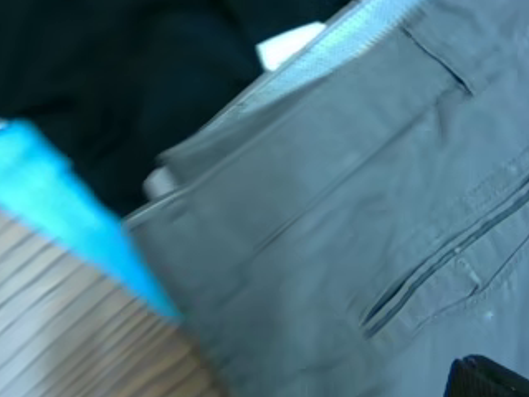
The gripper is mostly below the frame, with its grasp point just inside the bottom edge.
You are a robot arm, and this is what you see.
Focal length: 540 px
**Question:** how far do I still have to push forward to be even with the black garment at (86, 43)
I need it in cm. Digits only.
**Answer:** 18.3

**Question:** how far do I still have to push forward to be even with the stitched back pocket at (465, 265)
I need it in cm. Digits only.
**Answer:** 14.2

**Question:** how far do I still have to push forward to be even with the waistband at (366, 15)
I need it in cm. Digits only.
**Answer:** 19.9

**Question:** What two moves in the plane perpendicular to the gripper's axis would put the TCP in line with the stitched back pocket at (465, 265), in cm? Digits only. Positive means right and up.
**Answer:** 12.6, -6.6

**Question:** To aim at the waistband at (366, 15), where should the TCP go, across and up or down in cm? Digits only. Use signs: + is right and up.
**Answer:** 8.1, 3.9

